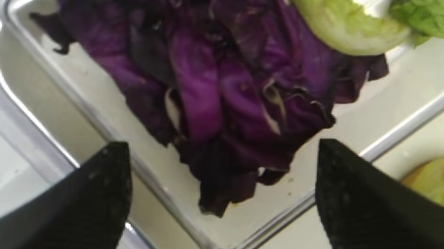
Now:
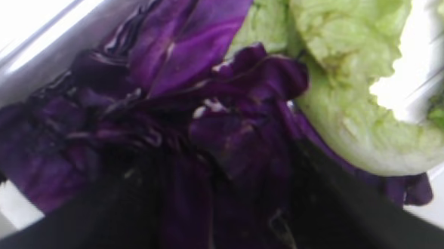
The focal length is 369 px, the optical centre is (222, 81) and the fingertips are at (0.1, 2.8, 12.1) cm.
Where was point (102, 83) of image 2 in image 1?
out of view
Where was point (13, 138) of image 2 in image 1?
[79, 9]
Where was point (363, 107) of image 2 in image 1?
[341, 2]
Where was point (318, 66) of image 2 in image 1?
out of view
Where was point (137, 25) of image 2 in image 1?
out of view
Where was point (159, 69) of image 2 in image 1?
out of view
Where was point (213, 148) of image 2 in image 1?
[227, 20]
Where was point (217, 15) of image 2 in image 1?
out of view
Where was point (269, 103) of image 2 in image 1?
out of view
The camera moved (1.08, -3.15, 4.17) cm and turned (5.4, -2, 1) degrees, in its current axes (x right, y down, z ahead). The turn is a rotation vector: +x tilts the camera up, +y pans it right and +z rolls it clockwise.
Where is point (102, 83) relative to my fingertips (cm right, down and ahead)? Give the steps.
Match in image 1: out of view, so can't triangulate
Estimated depth ≈ 11.6 cm
Right of the camera = (x - centre x) · depth / focal length = (102 - 222) · 11.6 / 369 = -3.8 cm
Down from the camera = (y - centre y) · depth / focal length = (83 - 81) · 11.6 / 369 = 0.1 cm
From the fingertips = (right, down, depth) - fingertips = (-3.8, 0.1, 11.6) - (0.1, 2.8, 12.1) = (-3.9, -2.7, -0.5) cm
Is that point where the fingertips would close? no
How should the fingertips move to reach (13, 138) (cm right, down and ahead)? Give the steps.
Match in image 1: (79, 9)
Lens distortion: small
Corrected for the turn = (79, 9) rotated by (-5.4, 2, -1) degrees = (95, 48)
Disparity in y = 48 - 138 = -90 px
Pixels from centre = 48 - 81 = -33 px
Depth = (focal length · move down - pixels from centre · move ahead) / disparity = (369 · (-3.15) - (-33) · 4.17) / (-90) = (-1162.35 - (-137.61)) / (-90) = -1024.74 / (-90) = 11.4 cm
Right of the camera = (x - centre x) · depth / focal length = (13 - 222) · 11.4 / 369 = -6.5 cm
Down from the camera = (y - centre y) · depth / focal length = (138 - 81) · 11.4 / 369 = 1.8 cm
From the fingertips = (right, down, depth) - fingertips = (-6.5, 1.8, 11.4) - (0.1, 2.8, 12.1) = (-6.6, -1.0, -0.7) cm
Is that point where the fingertips would close? no
